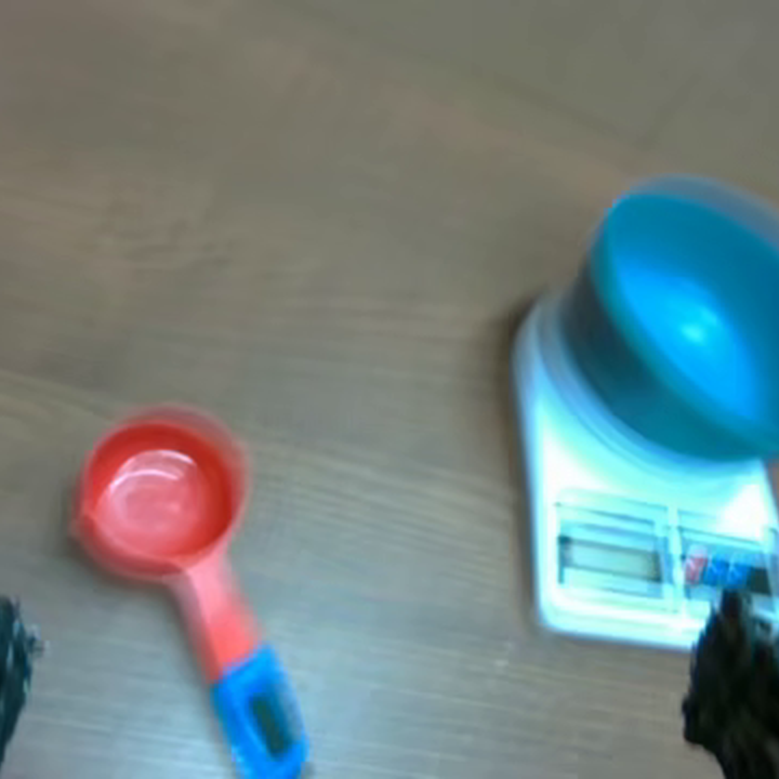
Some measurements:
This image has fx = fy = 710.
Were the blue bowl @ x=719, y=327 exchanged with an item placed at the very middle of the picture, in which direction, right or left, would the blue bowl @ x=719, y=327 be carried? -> left
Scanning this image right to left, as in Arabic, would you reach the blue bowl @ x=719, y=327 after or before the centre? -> before
